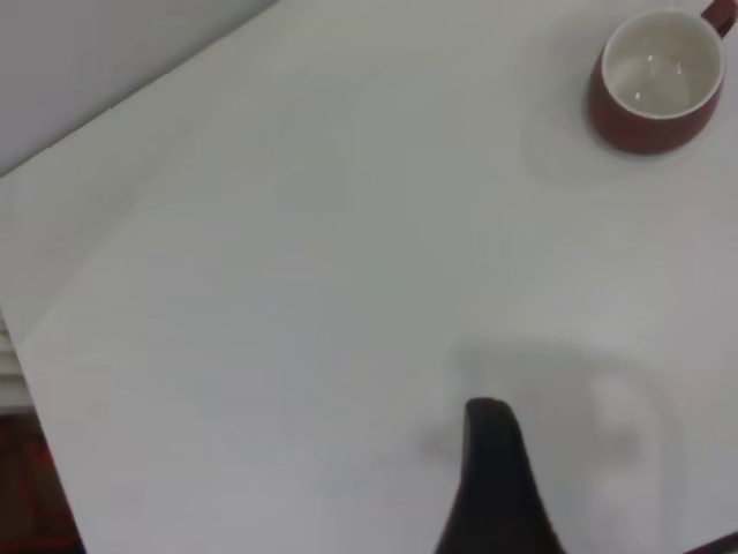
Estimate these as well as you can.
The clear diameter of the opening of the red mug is 0.079m.
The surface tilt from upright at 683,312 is 90 deg.
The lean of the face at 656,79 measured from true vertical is 81 deg.
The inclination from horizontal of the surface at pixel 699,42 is 77 deg.
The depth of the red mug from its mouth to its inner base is 0.056m.
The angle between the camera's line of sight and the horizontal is 74 deg.
